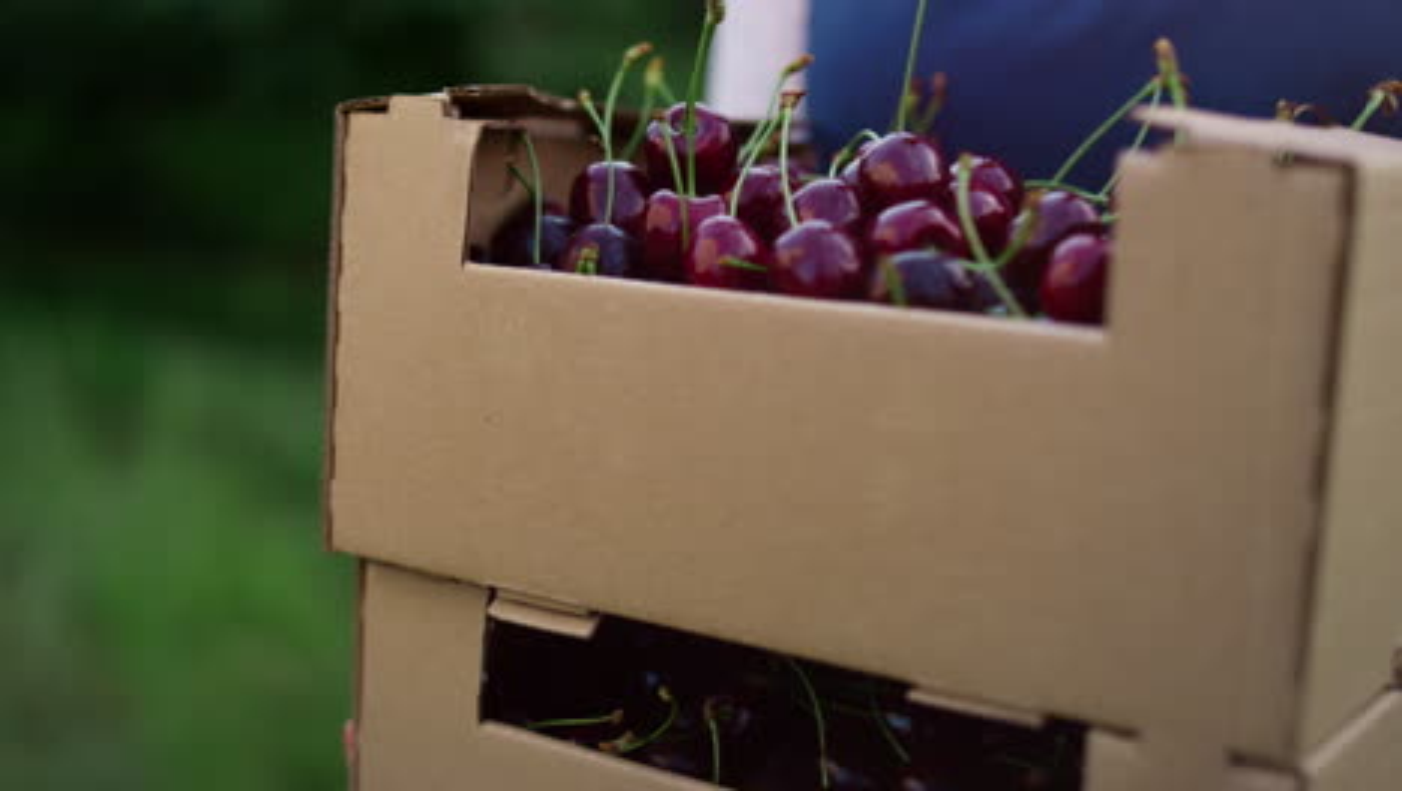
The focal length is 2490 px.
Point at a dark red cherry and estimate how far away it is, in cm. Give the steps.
Location: (1047, 238)
Edge pixels: (1014, 289), (1076, 196)
Size in the image = sqrt((1076 - 1014)^2 + (289 - 196)^2) = 112 px
Physical size ≈ 2.9 cm
Depth = focal length * physical size / size in the image = 2490 * 2.9 / 112 = 64.5 cm
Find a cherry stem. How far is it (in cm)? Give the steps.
Location: (978, 241)
Edge pixels: (960, 157), (1017, 316)
Size in the image = sqrt((1017 - 960)^2 + (316 - 157)^2) = 169 px
Physical size ≈ 4.2 cm
Depth = focal length * physical size / size in the image = 2490 * 4.2 / 169 = 61.9 cm
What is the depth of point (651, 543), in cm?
63.0
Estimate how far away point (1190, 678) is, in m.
0.56
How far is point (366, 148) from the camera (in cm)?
67.1
